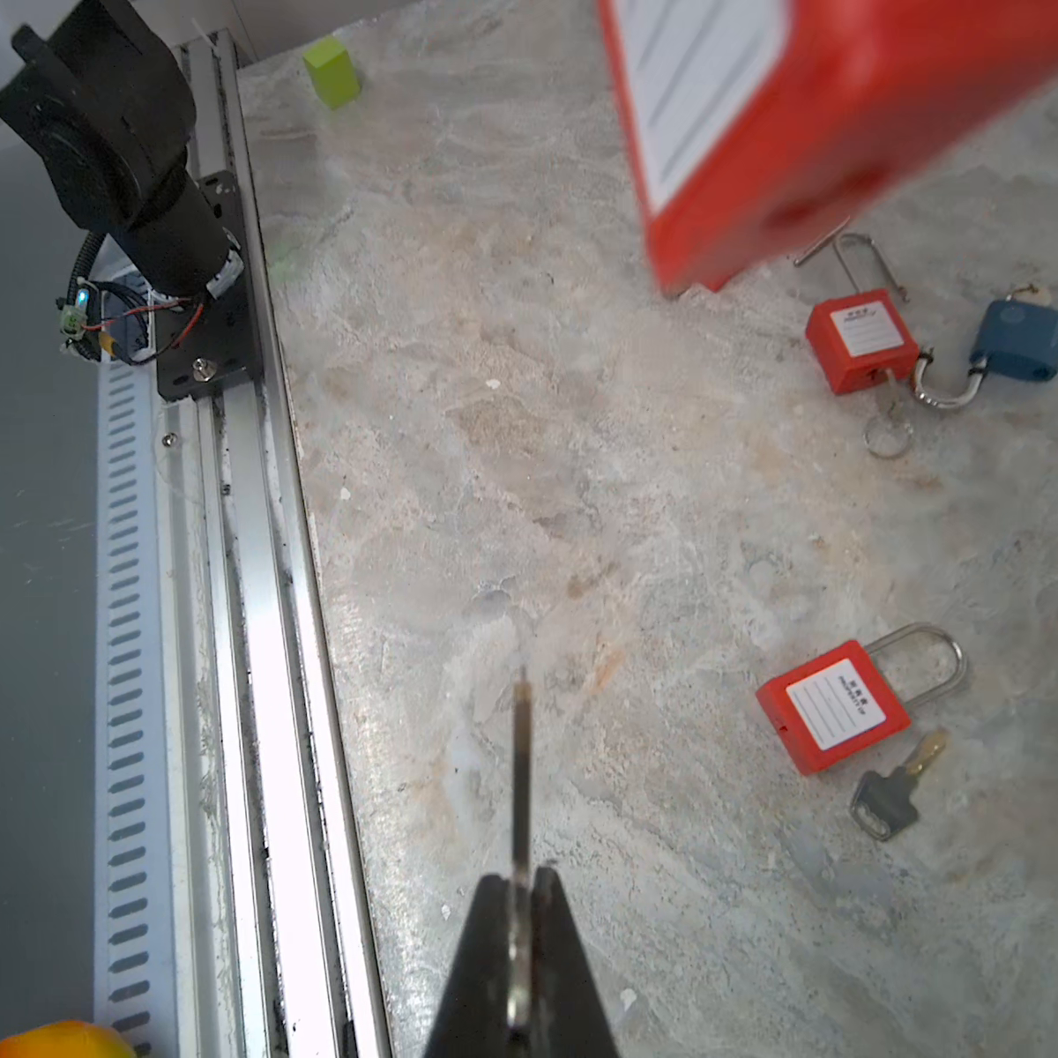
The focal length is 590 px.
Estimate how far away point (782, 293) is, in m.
0.357
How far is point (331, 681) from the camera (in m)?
0.316
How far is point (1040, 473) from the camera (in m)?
0.294
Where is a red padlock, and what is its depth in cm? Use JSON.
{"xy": [835, 707], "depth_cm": 25.2}
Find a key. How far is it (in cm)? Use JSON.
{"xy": [882, 809], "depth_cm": 25.2}
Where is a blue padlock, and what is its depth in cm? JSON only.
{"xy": [1023, 332], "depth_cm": 30.6}
